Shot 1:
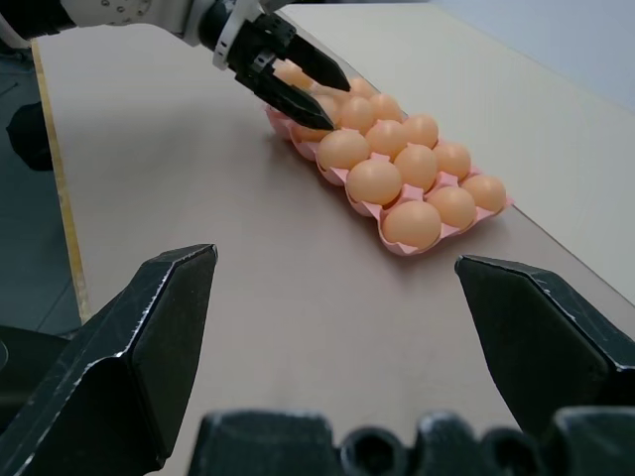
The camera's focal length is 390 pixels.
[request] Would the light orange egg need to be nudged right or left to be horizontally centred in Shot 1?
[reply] Left
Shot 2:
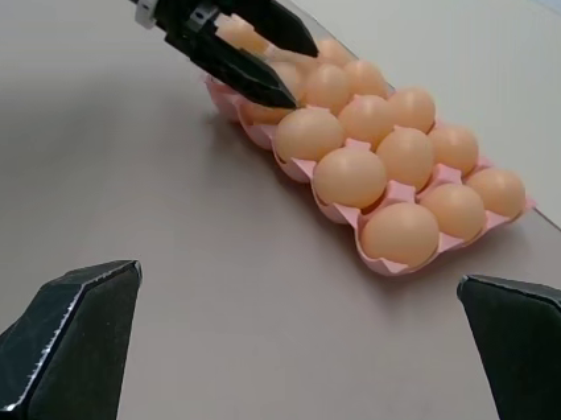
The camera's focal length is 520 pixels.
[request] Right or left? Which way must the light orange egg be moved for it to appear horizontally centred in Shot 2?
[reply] Left
